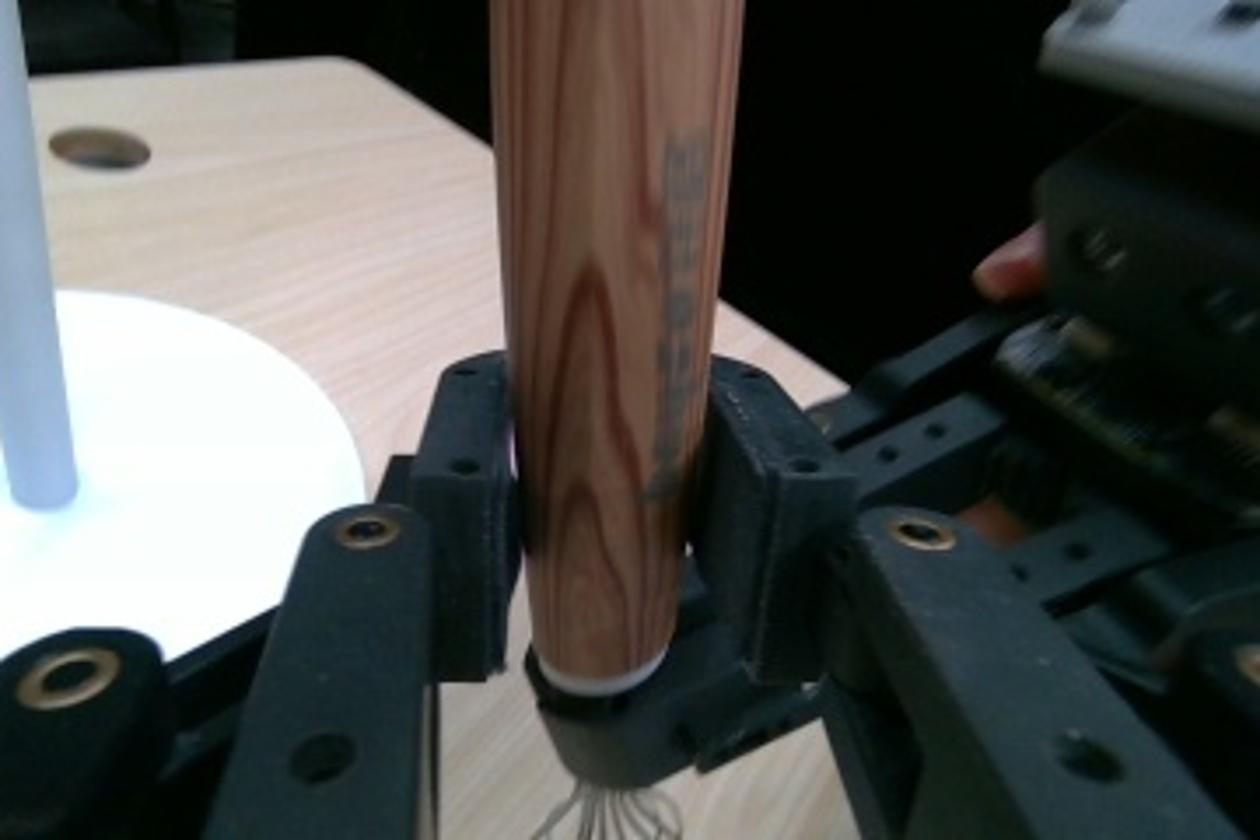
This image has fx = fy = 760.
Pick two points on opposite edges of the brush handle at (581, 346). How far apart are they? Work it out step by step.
Actual size ≈ 2.3 cm
Edges: (509, 346), (708, 346)
Size in pixels = 708 − 509 = 199 px
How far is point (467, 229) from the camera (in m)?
0.47
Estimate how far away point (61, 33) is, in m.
0.93
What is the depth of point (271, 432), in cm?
29.4
